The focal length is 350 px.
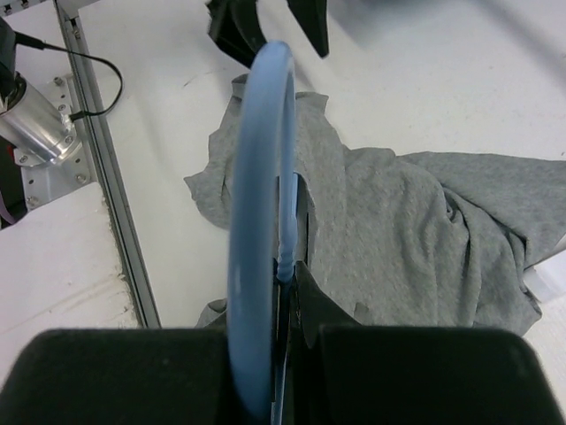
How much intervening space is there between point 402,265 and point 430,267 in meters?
0.02

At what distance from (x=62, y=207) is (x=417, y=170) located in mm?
385

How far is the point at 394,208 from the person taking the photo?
30.6 centimetres

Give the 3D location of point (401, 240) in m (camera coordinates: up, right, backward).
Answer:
(-0.022, 0.098, -0.296)

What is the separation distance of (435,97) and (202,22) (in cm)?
34.8

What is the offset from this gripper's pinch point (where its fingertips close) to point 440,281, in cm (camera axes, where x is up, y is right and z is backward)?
(-3.3, 13.1, -14.3)

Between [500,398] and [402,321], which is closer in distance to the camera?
[500,398]

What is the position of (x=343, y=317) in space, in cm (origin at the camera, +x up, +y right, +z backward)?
(-2.6, 1.4, -8.8)

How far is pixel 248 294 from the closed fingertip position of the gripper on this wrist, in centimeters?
9.8

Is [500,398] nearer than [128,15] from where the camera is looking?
Yes

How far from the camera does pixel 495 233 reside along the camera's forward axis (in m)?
0.30

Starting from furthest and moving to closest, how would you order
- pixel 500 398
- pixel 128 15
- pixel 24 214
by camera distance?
pixel 128 15, pixel 24 214, pixel 500 398

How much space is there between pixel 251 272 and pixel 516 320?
0.994 ft

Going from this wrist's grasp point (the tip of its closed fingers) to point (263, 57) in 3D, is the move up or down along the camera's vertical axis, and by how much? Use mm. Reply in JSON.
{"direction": "up", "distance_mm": 53}

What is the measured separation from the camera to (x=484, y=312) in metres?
0.28

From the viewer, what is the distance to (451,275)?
11.40 inches

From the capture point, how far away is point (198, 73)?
465 millimetres

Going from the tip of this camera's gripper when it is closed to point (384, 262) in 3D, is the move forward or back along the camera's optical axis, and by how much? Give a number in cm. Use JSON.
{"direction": "forward", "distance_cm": 14.2}

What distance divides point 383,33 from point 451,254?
31.8cm

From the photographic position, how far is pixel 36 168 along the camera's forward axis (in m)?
0.42

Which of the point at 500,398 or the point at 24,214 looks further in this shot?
the point at 24,214

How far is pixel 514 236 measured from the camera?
29.7cm

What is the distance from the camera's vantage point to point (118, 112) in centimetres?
45.4

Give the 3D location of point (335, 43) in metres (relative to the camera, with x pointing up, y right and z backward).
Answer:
(0.225, 0.064, -0.456)

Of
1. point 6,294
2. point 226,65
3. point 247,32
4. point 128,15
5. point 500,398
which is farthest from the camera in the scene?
point 128,15

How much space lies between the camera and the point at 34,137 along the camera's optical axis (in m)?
0.39

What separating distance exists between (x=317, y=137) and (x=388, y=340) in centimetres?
29.0
